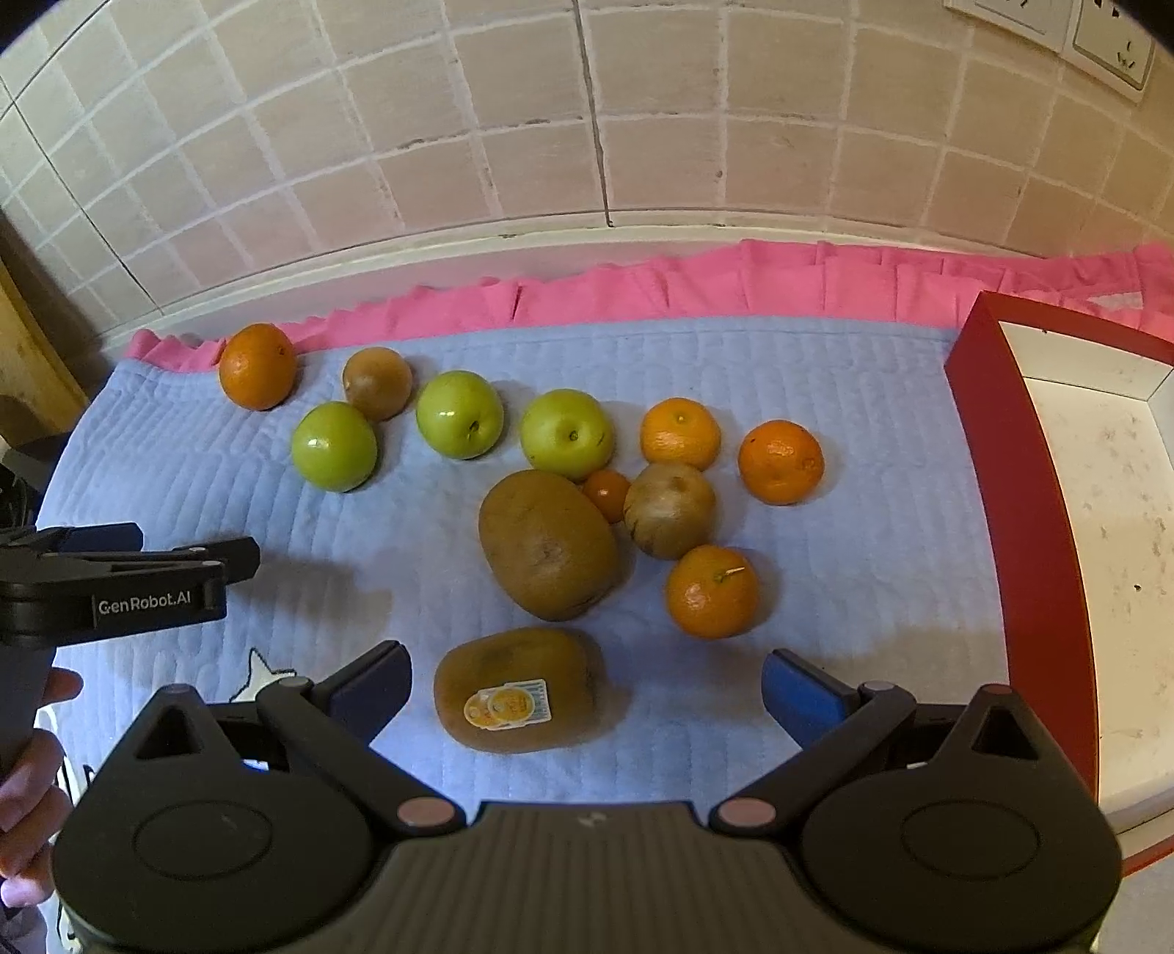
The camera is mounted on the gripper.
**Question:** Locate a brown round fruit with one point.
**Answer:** [377, 383]

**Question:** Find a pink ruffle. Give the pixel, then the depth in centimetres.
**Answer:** [661, 287], 32.1 centimeters

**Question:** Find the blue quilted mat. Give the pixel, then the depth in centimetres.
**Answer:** [844, 366], 29.0 centimeters

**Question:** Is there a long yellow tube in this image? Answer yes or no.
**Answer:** No

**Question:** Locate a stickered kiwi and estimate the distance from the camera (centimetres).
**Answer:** [516, 687], 19.5 centimeters

